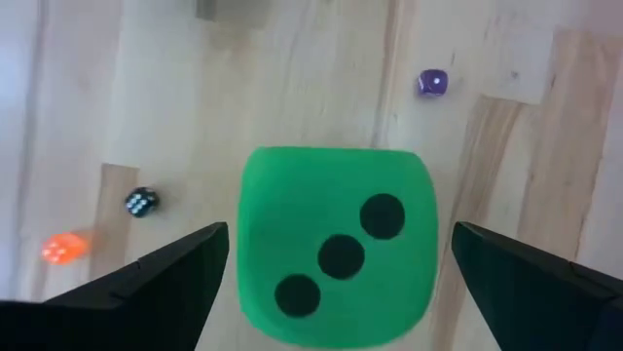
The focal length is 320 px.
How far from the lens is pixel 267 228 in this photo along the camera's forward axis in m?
0.116

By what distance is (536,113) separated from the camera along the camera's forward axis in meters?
0.193

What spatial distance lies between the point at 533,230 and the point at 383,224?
140mm

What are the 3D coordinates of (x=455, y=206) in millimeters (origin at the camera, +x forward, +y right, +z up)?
(195, 88, -17)

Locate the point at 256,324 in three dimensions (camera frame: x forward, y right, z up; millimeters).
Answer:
(122, -22, -56)

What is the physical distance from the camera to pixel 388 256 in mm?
116

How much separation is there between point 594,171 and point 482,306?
0.166 metres

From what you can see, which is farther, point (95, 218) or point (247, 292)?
point (95, 218)

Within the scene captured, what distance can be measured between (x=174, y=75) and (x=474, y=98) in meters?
0.184

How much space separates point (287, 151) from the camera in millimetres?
123

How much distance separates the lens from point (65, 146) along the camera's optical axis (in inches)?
7.58

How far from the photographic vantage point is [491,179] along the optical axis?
195 mm

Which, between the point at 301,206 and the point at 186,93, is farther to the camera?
the point at 186,93

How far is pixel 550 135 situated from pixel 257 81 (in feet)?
0.603

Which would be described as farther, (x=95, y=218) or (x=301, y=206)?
(x=95, y=218)

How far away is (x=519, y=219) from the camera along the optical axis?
0.196 m

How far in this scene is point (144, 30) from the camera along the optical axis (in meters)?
0.189
